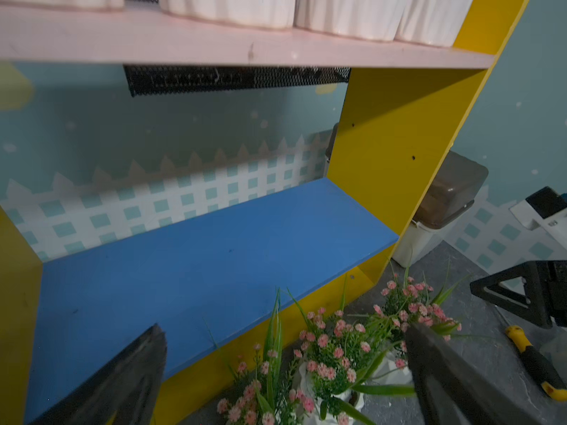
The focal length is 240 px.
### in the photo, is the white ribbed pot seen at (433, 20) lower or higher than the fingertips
higher

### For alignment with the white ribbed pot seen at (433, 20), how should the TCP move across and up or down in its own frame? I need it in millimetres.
139 mm right / 133 mm up

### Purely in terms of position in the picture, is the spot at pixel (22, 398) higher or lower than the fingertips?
lower

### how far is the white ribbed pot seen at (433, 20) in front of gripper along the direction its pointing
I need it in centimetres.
about 20.7 cm

